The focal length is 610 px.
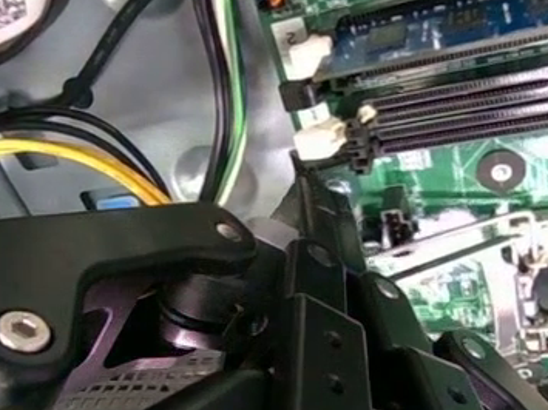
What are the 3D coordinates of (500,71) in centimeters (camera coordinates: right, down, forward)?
(5.1, -3.0, 14.1)

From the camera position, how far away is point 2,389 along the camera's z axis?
0.07 m

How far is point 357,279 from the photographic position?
128mm

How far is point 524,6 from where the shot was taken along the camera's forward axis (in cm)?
11.5

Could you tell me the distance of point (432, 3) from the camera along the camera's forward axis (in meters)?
0.13

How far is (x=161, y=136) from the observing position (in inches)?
7.35

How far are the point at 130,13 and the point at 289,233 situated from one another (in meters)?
0.08

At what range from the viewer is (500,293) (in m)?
0.17

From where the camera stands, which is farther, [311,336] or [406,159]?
[406,159]

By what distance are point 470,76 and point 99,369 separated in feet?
0.34

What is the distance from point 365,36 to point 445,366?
0.07 meters

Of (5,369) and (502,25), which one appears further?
(502,25)

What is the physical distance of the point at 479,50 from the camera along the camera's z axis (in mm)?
137

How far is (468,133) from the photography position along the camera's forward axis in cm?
14.8

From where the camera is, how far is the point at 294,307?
97 millimetres

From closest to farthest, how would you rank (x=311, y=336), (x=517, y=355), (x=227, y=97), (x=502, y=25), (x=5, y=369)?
(x=5, y=369)
(x=311, y=336)
(x=502, y=25)
(x=227, y=97)
(x=517, y=355)

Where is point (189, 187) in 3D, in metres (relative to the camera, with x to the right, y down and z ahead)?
(-0.027, -0.005, 0.192)

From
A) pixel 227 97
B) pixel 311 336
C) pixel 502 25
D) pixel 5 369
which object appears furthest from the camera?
pixel 227 97

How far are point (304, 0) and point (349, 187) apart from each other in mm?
51

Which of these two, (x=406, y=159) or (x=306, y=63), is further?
(x=406, y=159)

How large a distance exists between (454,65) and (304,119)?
0.127 feet

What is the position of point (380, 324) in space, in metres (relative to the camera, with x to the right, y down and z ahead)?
(0.020, 0.022, 0.113)

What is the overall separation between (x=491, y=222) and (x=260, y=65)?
7.5cm
